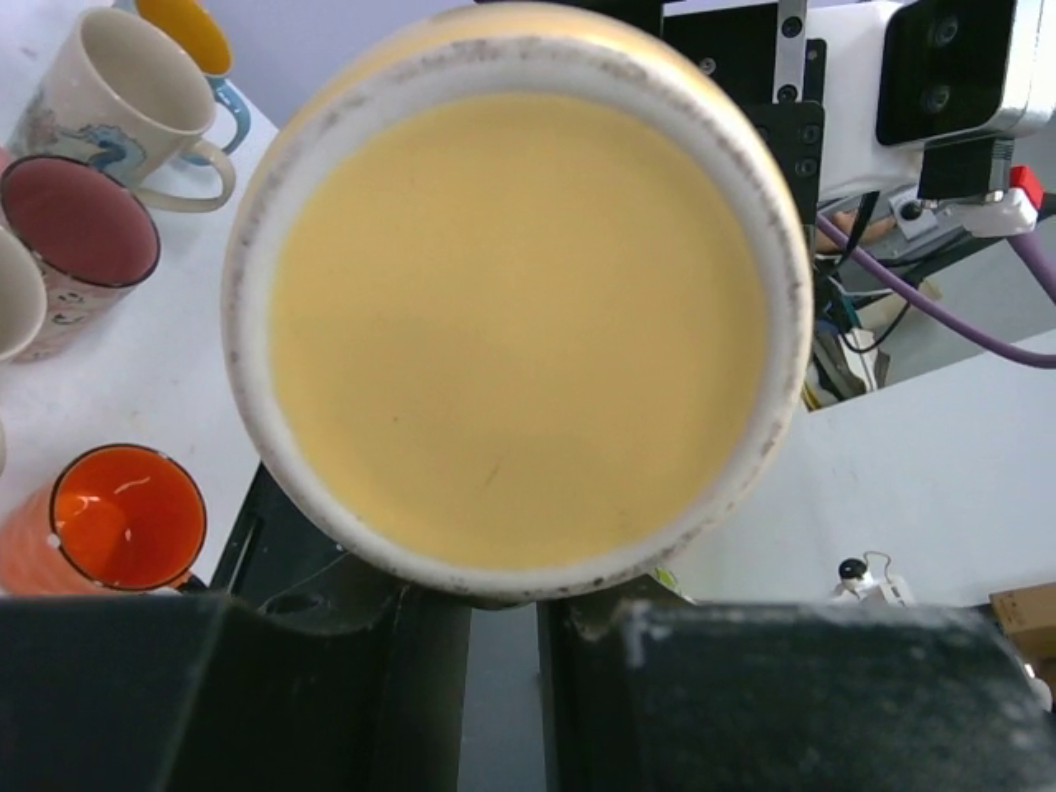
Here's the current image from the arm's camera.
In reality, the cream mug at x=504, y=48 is 6 cm wide.
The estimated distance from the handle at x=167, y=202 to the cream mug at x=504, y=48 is 54 cm.
